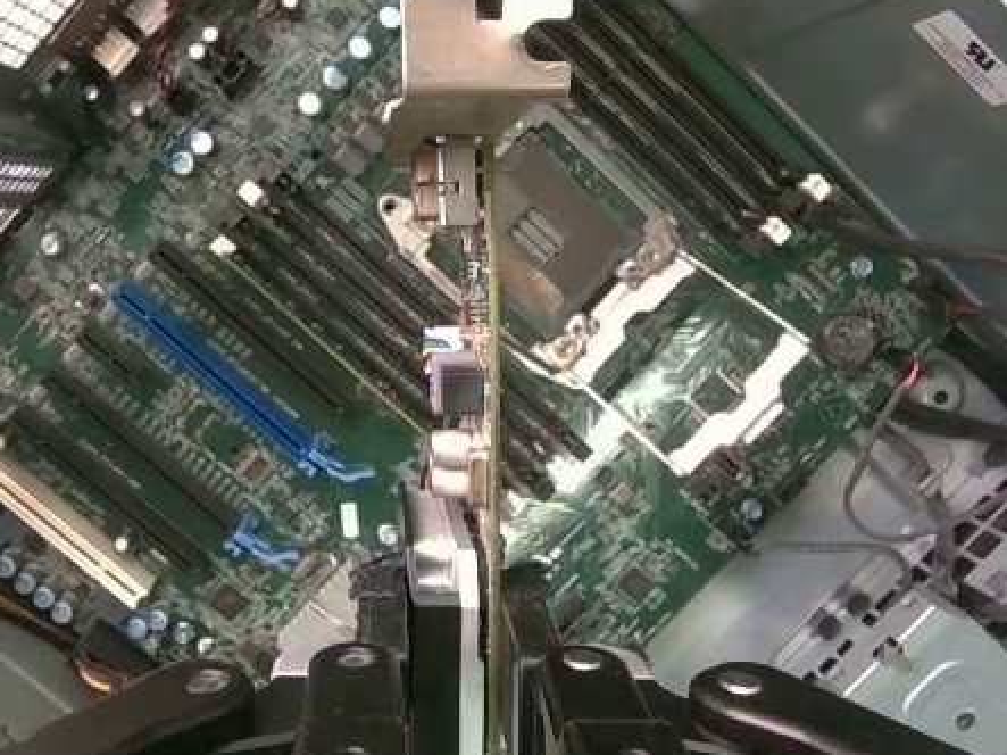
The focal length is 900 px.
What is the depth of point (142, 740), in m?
0.091
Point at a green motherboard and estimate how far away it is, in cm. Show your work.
Pixel: (235, 201)
Opposite edges: (146, 642), (663, 7)
Span in the image = sqrt((663 - 146)**2 + (642 - 7)**2) = 819 px
Actual span ~ 30.4 cm
Depth = focal length * actual span / span in the image = 900 * 30.4 / 819 = 33.4 cm
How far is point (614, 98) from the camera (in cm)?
32.2
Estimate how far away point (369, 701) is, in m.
0.097
